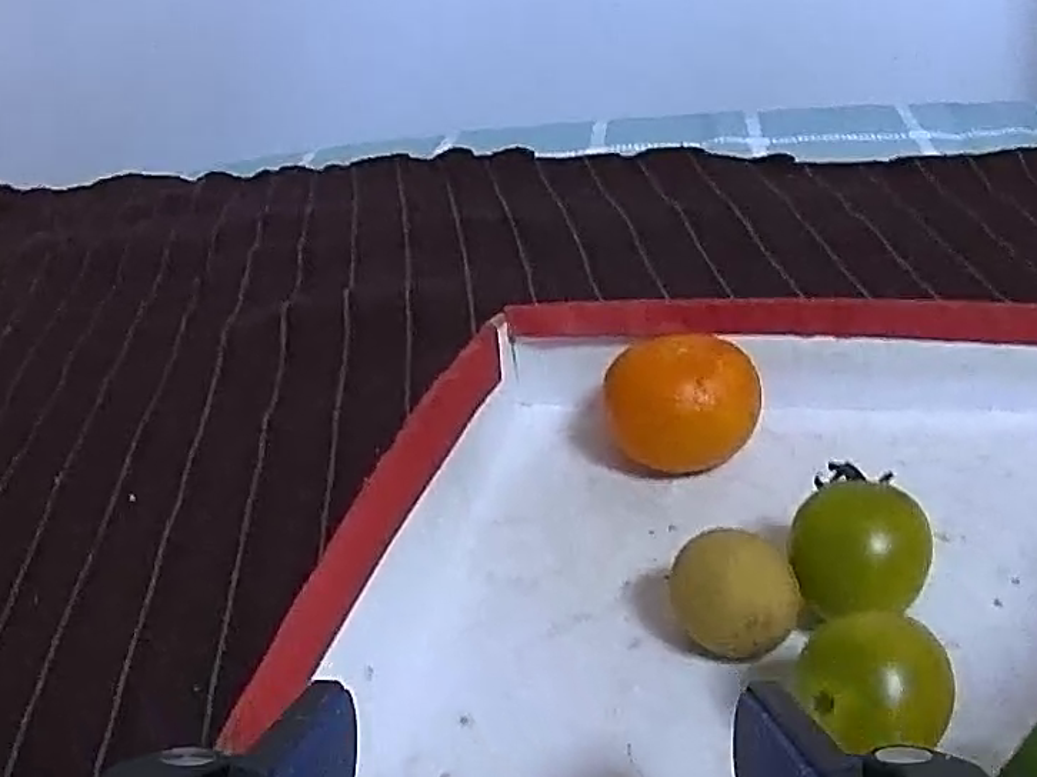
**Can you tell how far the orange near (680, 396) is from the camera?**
Roughly 28.6 cm.

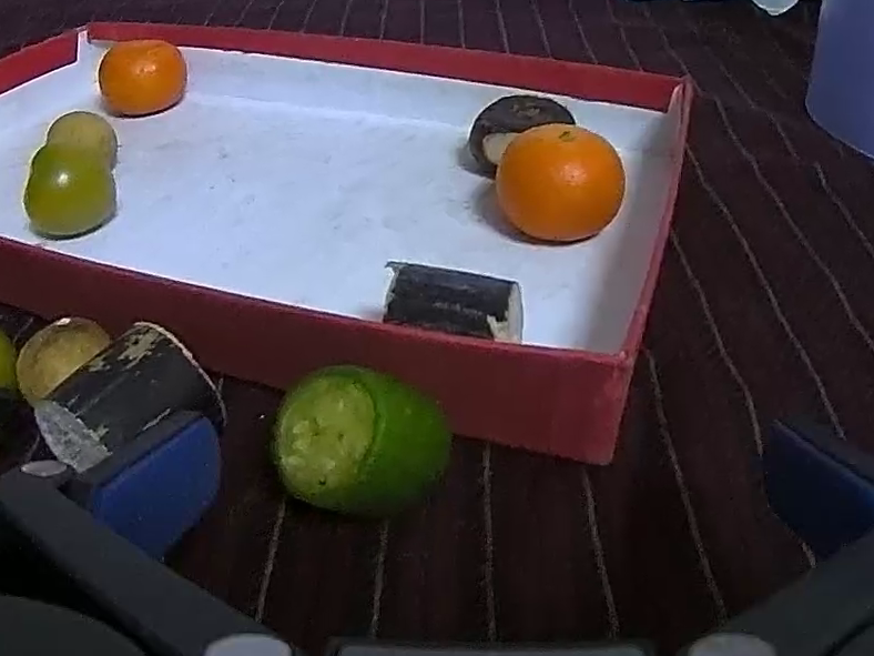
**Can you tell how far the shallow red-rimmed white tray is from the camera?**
Roughly 33.0 cm.

